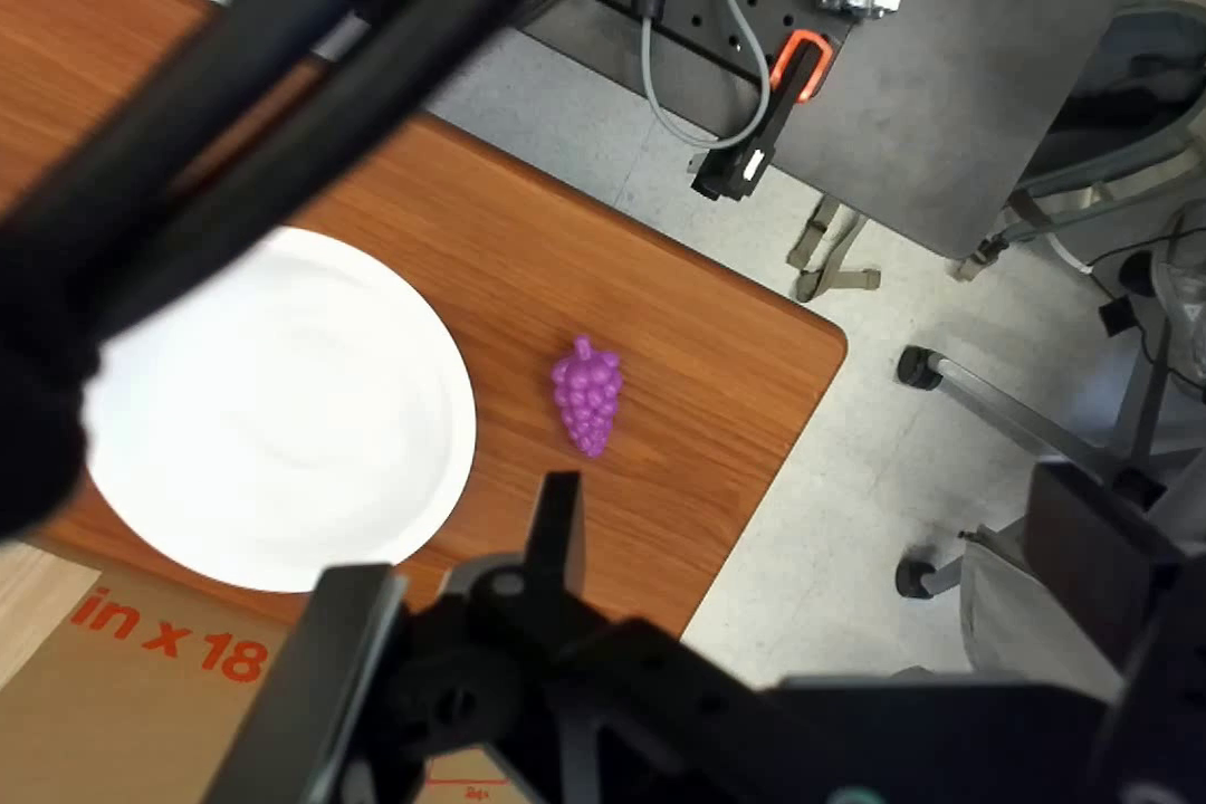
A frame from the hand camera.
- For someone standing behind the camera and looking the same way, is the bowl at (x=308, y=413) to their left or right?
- left
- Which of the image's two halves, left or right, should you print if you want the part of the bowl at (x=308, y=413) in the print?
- left
